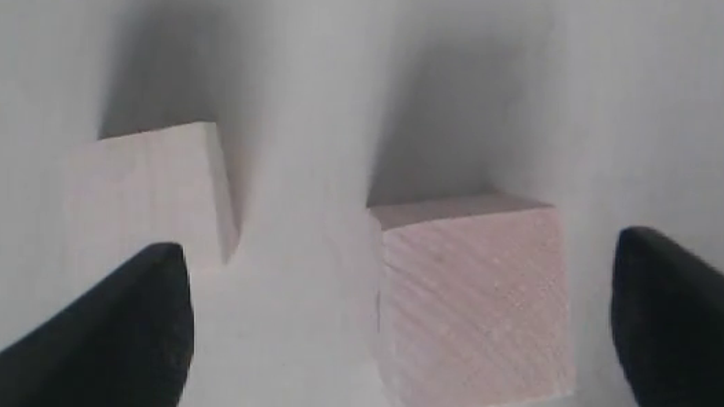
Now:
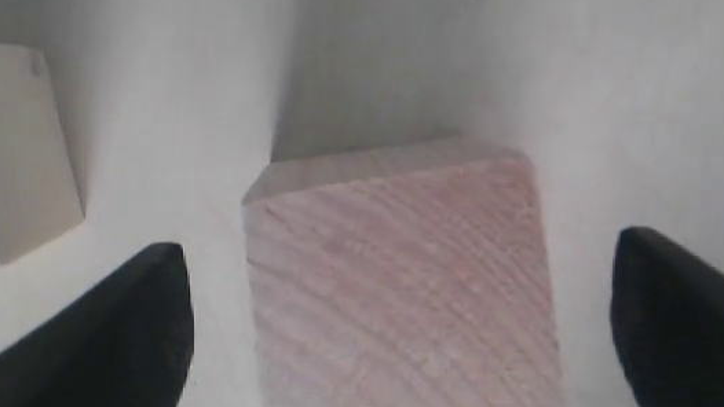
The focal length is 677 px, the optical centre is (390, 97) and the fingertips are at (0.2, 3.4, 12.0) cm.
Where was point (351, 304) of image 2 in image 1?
[448, 294]
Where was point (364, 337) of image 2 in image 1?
[454, 315]
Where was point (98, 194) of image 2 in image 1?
[249, 227]
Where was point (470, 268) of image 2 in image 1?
[519, 275]
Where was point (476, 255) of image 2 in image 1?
[523, 267]
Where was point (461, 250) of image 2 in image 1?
[514, 264]
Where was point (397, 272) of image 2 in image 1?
[476, 276]
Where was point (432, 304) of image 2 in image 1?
[496, 297]
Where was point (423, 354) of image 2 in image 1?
[489, 327]
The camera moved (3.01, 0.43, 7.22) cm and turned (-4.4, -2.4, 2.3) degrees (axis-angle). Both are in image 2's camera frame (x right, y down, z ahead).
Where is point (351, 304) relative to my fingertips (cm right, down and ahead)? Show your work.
Match in image 1: (448, 294)
Lens distortion: small
Without the rotation = (448, 294) rotated by (4.4, 2.4, -2.3) degrees = (482, 237)
Parallax in x = 482 - 351 = 131 px
Pixels from centre = 482 - 390 = 92 px
Depth = (focal length * move right - pixels from centre * move ahead) / parallax = (677 * 3.01 - 92 * 7.22) / 131 = (2037.77 - 664.24) / 131 = 1373.53 / 131 = 10.5 cm
Right of the camera = (x - centre x) * depth / focal length = (351 - 390) * 10.5 / 677 = -0.6 cm
Down from the camera = (y - centre y) * depth / focal length = (304 - 97) * 10.5 / 677 = 3.2 cm
From the fingertips = (right, down, depth) - fingertips = (-0.6, 3.2, 10.5) - (0.2, 3.4, 12.0) = (-0.8, -0.2, -1.5) cm
If I closed now, would that point be between the fingertips? yes
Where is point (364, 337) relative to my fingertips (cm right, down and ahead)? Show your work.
Match in image 1: (454, 315)
Lens distortion: small
Without the rotation = (454, 315) rotated by (4.4, 2.4, -2.3) degrees = (489, 257)
Parallax in x = 489 - 364 = 125 px
Pixels from centre = 489 - 390 = 99 px
Depth = (focal length * move right - pixels from centre * move ahead) / parallax = (677 * 3.01 - 99 * 7.22) / 125 = (2037.77 - 714.78) / 125 = 1322.99 / 125 = 10.6 cm
Right of the camera = (x - centre x) * depth / focal length = (364 - 390) * 10.6 / 677 = -0.4 cm
Down from the camera = (y - centre y) * depth / focal length = (337 - 97) * 10.6 / 677 = 3.8 cm
From the fingertips = (right, down, depth) - fingertips = (-0.4, 3.8, 10.6) - (0.2, 3.4, 12.0) = (-0.6, 0.4, -1.4) cm
If I closed now, would that point be between the fingertips? yes
